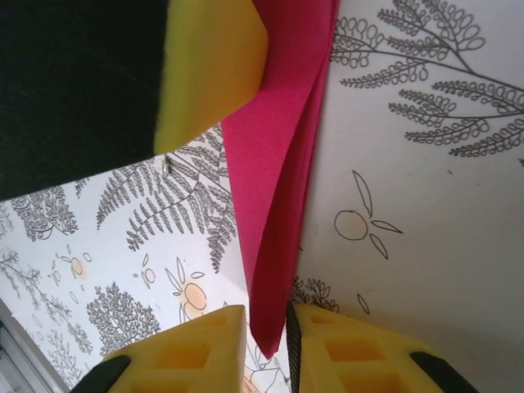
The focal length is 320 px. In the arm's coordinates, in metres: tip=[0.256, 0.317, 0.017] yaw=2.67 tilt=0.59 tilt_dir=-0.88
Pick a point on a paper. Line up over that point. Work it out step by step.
Paper: at (270, 134)
Spot straight below the gripper: (269, 316)
Error right in the picture ≈ 0.000 m
Error up in the picture ≈ 0.053 m
Picture right, in the arm's axes = (cos(yaw), sin(yaw)) = (cos(2.67), sin(2.67)) = (-0.891, 0.454)
Picture up, in the arm's axes = (-sin(yaw), cos(yaw)) = (-0.454, -0.891)
Move = error right × picture right + error up × picture up = 0.000 × (-0.891, 0.454) + 0.053 × (-0.454, -0.891) = (-0.024, -0.047) m
New position = tip + move = (0.256, 0.317) + (-0.024, -0.047) = (0.232, 0.270) m
Distance to move = √((-0.024)² + (-0.047)²) = 0.053 m
Lined up before moving (within 0.02 m)? 0.053 ≥ 0.02, so no
